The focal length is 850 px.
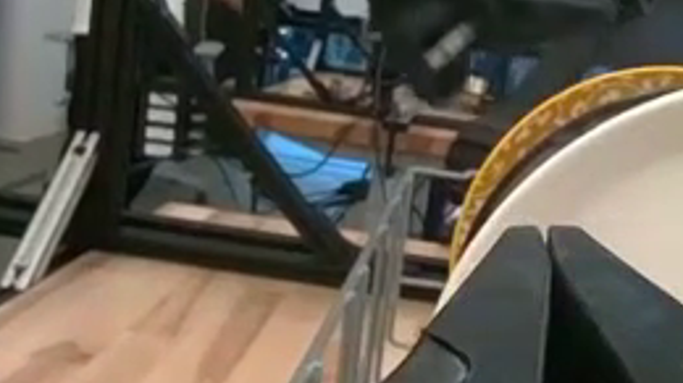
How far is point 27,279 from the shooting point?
28.57 inches

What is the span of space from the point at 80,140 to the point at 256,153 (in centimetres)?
15.2

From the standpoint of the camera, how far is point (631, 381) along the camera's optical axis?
66 mm

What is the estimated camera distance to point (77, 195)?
2.568ft

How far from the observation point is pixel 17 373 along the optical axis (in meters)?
0.585

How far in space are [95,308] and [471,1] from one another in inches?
14.63

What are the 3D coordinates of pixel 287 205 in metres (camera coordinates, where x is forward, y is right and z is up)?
(0.784, -0.044, -0.011)

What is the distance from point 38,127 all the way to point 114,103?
3790mm

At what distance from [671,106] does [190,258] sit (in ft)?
2.048

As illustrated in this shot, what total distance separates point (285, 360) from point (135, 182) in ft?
0.938

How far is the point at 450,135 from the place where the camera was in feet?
6.524

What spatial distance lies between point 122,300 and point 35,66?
385.4cm

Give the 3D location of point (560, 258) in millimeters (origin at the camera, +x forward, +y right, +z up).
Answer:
(93, 24, -7)

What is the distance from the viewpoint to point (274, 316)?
71.9 cm

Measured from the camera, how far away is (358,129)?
2.066 meters

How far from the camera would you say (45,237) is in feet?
2.451

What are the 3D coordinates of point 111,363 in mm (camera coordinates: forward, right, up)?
(612, -148, -112)

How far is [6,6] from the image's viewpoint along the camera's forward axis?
4.230 meters
